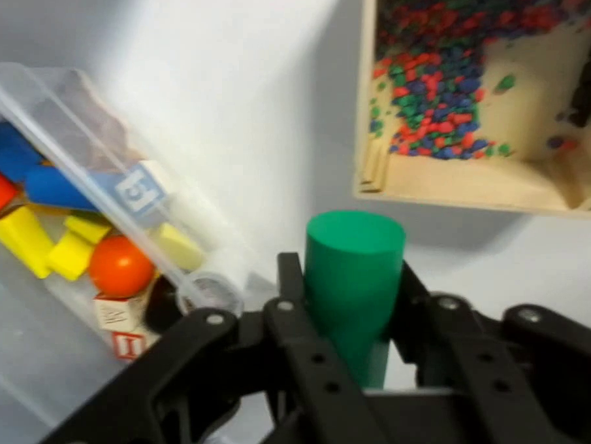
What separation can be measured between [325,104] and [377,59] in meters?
0.045

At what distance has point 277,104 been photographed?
327mm

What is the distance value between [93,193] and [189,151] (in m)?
0.119

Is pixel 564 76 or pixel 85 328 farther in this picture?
pixel 85 328

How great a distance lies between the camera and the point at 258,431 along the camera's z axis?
0.534 m

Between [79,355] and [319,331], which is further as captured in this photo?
[79,355]

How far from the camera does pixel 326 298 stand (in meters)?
0.139

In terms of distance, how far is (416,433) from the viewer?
87mm

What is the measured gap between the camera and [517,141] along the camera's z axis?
304mm

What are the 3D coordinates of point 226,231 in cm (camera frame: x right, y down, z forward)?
(-5.7, 0.7, 38.8)

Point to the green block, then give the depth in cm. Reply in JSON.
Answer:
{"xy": [354, 284], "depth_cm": 13.4}

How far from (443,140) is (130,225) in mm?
199

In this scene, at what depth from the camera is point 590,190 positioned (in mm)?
266

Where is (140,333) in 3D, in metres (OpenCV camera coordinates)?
(-0.130, 0.094, 0.393)

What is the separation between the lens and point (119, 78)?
1.117 feet

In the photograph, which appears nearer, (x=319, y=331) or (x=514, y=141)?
(x=319, y=331)

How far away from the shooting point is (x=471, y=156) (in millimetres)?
314

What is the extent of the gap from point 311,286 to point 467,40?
20.4 cm
